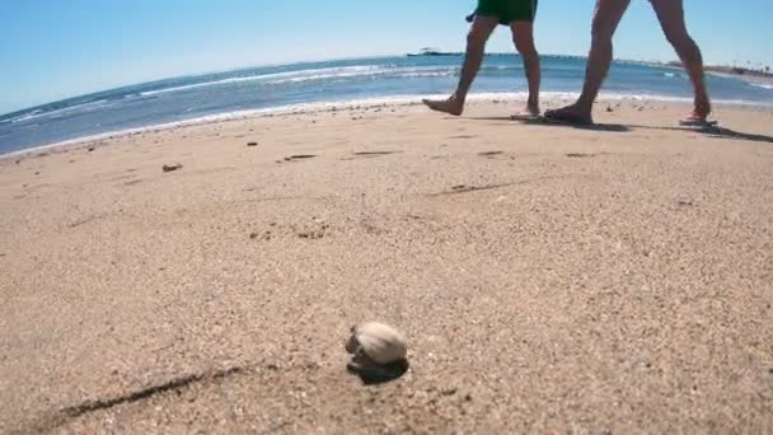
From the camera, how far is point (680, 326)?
57.8 cm or so.

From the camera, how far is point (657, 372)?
54.9 cm or so.

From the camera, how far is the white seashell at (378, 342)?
55.7 cm or so.

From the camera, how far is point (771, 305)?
59.3 cm or so.

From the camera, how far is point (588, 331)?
57.9 cm or so.

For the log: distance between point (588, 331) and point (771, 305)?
About 14.2 cm, straight-line.

